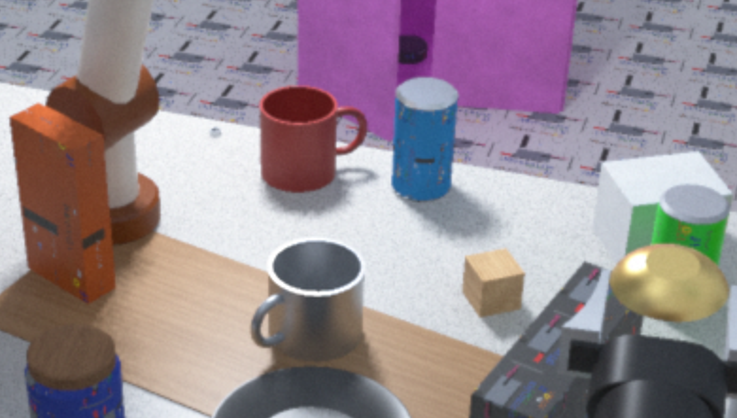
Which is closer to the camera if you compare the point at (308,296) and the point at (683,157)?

the point at (308,296)

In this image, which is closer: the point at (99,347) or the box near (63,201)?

the point at (99,347)

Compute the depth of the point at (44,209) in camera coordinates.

approximately 1.45 meters

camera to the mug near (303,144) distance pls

approximately 1.62 meters

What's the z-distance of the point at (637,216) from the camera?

approximately 1.51 meters

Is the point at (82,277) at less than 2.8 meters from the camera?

yes

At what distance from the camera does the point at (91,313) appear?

approximately 1.46 meters

